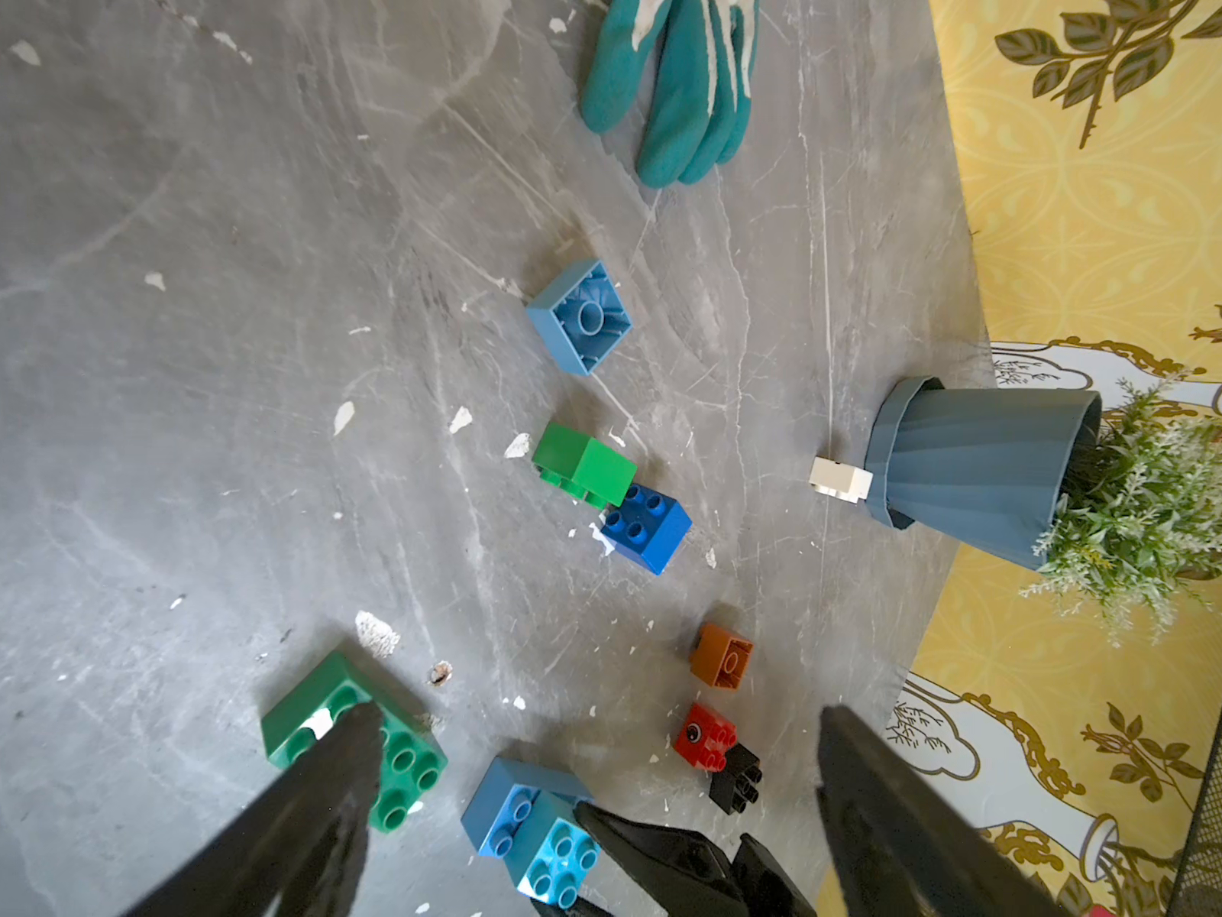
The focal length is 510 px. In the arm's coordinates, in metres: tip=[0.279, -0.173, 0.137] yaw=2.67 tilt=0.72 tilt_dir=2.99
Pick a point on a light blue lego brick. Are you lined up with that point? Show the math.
Light blue lego brick: pixel (580, 316)
Spot straight below the gripper: (371, 520)
Gap right in the image: about 0.088 m
Gap up in the image: about 0.067 m
Image right, in the arm's axes = (cos(yaw), sin(yaw)) = (cos(2.67), sin(2.67)) = (-0.891, 0.454)
Image up, in the arm's axes = (-sin(yaw), cos(yaw)) = (-0.454, -0.891)
Move = gap right * image right + gap up * image up = 0.088 * (-0.891, 0.454) + 0.067 * (-0.454, -0.891) = (-0.109, -0.020) m
New position = tip + move = (0.279, -0.173) + (-0.109, -0.020) = (0.170, -0.193) m
Length of the move = sqrt((-0.109)^2 + (-0.020)^2) = 0.111 m
Lined up (within 0.02 m)? 0.111 >= 0.02, so no
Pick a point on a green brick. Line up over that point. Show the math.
Green brick: pixel (580, 466)
Spot straight below the gripper: (371, 520)
Gap right in the image: about 0.073 m
Gap up in the image: about 0.013 m
Image right, in the arm's axes = (cos(yaw), sin(yaw)) = (cos(2.67), sin(2.67)) = (-0.891, 0.454)
Image up, in the arm's axes = (-sin(yaw), cos(yaw)) = (-0.454, -0.891)
Move = gap right * image right + gap up * image up = 0.073 * (-0.891, 0.454) + 0.013 * (-0.454, -0.891) = (-0.071, 0.022) m
New position = tip + move = (0.279, -0.173) + (-0.071, 0.022) = (0.208, -0.151) m
Length of the move = sqrt((-0.071)^2 + 0.022^2) = 0.074 m
Lined up to begin with (within 0.02 m)? 0.074 >= 0.02, so no
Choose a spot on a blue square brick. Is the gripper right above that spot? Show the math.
Blue square brick: pixel (554, 851)
Spot straight below the gripper: (371, 520)
Gap right in the image: about 0.049 m
Gap up in the image: about -0.146 m
Image right, in the arm's axes = (cos(yaw), sin(yaw)) = (cos(2.67), sin(2.67)) = (-0.891, 0.454)
Image up, in the arm's axes = (-sin(yaw), cos(yaw)) = (-0.454, -0.891)
Move = gap right * image right + gap up * image up = 0.049 * (-0.891, 0.454) + (-0.146) * (-0.454, -0.891) = (0.023, 0.152) m
New position = tip + move = (0.279, -0.173) + (0.023, 0.152) = (0.302, -0.021) m
Length of the move = sqrt(0.023^2 + 0.152^2) = 0.154 m
Lined up (within 0.02 m)? 0.154 >= 0.02, so no
